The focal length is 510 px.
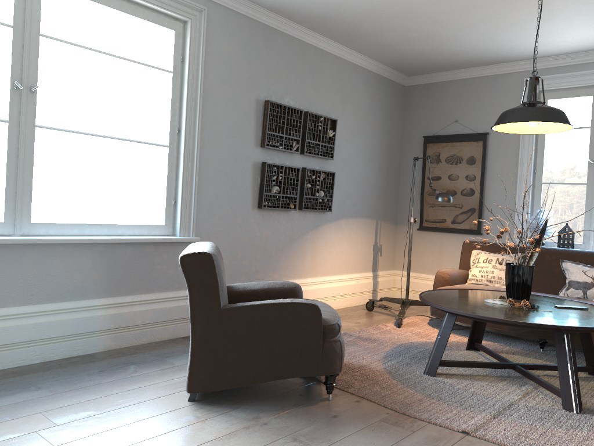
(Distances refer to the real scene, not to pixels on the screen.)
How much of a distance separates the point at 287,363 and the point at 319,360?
174 millimetres

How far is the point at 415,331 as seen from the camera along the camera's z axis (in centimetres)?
451

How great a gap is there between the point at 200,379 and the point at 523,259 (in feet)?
7.23

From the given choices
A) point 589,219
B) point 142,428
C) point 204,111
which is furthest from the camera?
point 589,219

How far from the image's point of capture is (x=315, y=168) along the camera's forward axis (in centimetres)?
517

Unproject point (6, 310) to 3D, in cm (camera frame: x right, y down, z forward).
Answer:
(-172, 54, 305)

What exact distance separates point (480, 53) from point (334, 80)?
151 centimetres

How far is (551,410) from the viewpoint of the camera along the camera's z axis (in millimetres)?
2828

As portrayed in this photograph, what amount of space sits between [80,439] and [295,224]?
10.0 feet

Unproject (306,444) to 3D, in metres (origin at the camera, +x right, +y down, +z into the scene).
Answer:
(0.04, 0.99, 2.28)

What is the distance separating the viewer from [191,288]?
8.69ft

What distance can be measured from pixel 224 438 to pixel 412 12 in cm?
361

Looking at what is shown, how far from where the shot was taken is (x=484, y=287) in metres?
4.56

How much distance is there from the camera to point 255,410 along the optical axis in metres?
2.63

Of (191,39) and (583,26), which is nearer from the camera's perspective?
(191,39)

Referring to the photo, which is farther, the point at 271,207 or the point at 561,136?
the point at 561,136

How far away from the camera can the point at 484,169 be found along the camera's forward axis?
5692 mm

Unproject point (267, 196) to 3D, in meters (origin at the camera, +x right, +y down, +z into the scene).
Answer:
(-0.26, -0.21, 4.61)

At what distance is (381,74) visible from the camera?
5967 mm

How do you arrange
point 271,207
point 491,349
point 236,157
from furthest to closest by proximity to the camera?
point 271,207 > point 236,157 > point 491,349

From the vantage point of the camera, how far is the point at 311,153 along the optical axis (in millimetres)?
5055

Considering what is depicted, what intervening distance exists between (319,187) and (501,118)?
211 cm

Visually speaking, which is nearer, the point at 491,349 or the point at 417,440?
the point at 417,440
